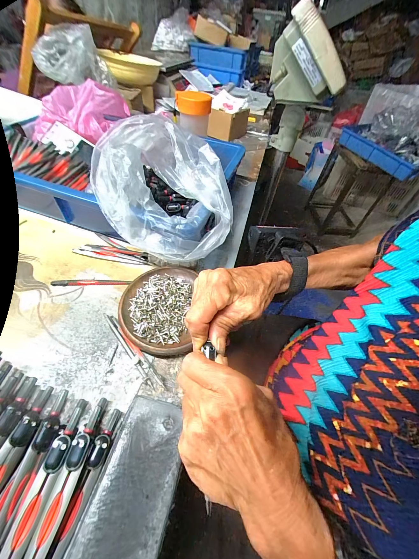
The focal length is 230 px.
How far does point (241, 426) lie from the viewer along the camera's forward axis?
0.146m

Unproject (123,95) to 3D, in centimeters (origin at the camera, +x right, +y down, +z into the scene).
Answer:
(-23.8, -50.9, 64.7)

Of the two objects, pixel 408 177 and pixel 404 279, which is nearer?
pixel 404 279

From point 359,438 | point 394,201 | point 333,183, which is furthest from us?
point 333,183

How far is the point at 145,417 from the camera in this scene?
210 millimetres

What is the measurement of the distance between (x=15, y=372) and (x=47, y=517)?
0.130m

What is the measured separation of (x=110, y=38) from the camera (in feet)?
2.751

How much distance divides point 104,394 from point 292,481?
17.6 centimetres

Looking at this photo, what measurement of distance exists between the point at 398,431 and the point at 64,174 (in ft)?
1.694

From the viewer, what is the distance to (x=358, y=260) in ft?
0.932

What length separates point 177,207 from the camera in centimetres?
36.4

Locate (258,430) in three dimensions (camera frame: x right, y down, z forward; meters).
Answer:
(0.031, 0.095, 0.147)

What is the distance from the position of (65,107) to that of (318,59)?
0.470 m

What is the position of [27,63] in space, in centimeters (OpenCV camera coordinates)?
(-51.1, -60.7, 65.7)

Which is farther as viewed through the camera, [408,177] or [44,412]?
[408,177]

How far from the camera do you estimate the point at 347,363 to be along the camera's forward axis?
0.206 metres

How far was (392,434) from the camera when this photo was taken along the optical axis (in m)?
0.162

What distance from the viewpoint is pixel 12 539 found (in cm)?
15.4

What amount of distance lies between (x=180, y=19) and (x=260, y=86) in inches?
19.12

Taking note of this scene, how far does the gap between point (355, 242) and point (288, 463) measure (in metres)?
1.782

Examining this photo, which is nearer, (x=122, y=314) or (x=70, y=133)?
(x=122, y=314)

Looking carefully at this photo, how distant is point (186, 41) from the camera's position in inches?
41.31

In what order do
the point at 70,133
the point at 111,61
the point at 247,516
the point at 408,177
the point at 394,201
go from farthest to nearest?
1. the point at 394,201
2. the point at 408,177
3. the point at 111,61
4. the point at 70,133
5. the point at 247,516
